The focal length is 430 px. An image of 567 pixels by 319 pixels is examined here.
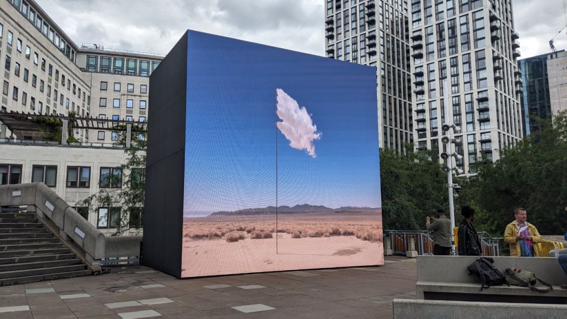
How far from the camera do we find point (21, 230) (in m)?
14.7

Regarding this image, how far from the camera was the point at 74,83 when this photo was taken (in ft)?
234

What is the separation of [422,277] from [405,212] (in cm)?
1722

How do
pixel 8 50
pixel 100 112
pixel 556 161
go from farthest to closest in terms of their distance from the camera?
pixel 100 112 > pixel 8 50 > pixel 556 161

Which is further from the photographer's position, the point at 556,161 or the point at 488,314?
the point at 556,161

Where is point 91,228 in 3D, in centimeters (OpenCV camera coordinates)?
(-601, 217, 1347)

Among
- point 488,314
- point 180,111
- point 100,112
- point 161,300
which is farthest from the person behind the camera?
point 100,112

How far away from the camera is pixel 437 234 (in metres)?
11.7

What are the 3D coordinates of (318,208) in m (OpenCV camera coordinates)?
(1.18, 1.64, 14.46)

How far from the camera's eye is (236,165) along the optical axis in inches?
521

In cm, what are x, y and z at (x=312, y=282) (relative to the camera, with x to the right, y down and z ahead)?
(76, 325, 1135)

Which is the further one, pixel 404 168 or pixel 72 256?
pixel 404 168

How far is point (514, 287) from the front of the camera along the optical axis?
6.71 metres

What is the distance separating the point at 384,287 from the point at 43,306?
7.49m

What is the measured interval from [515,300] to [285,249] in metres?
7.95

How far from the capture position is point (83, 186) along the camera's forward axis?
39.1 m

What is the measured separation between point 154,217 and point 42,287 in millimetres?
4601

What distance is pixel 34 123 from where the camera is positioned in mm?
40606

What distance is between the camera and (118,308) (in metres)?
8.12

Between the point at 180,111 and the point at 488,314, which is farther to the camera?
the point at 180,111

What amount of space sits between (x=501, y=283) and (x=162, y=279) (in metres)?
8.71

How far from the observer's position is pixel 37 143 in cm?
3704

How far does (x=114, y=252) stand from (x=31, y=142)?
27.6m
